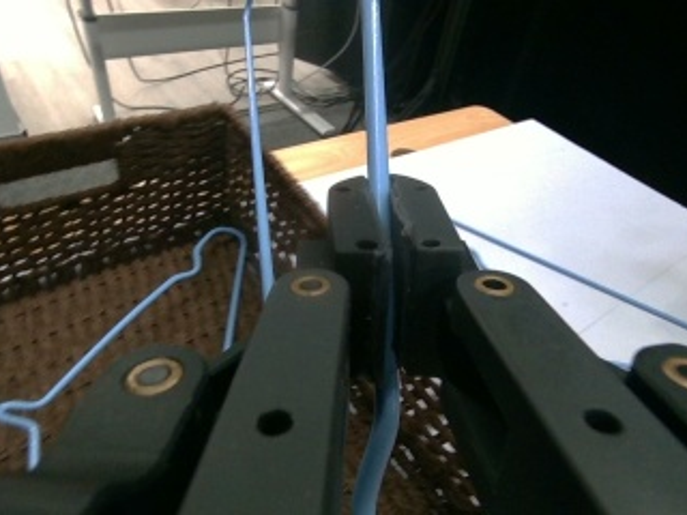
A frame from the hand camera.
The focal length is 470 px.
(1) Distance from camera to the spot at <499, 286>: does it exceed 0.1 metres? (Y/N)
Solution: N
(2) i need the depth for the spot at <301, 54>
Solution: 2.149 metres
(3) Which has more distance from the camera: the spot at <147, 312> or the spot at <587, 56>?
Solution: the spot at <587, 56>
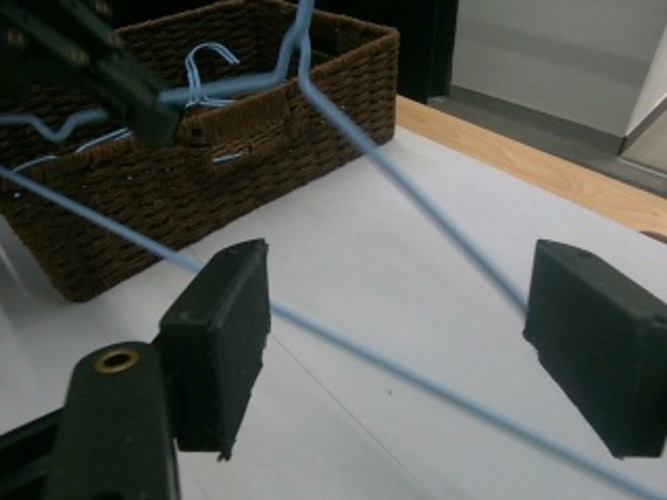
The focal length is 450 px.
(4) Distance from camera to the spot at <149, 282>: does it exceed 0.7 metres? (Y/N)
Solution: N
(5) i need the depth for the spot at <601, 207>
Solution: 0.444 metres
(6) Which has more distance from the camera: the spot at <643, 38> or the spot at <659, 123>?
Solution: the spot at <659, 123>
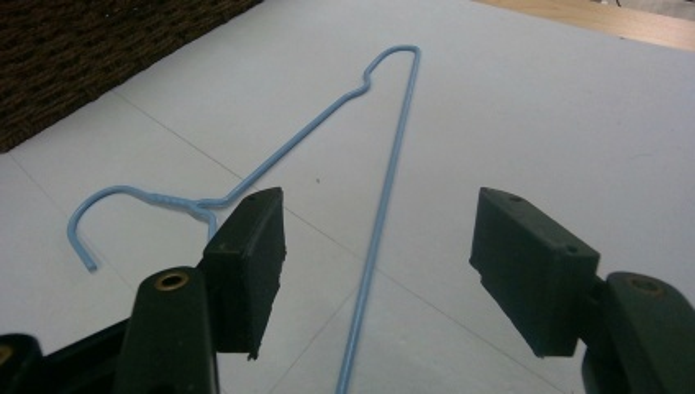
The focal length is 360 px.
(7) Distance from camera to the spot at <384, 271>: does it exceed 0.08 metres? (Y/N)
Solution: Y
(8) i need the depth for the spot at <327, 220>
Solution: 0.216 metres
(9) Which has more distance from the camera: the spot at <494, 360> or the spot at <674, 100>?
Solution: the spot at <674, 100>
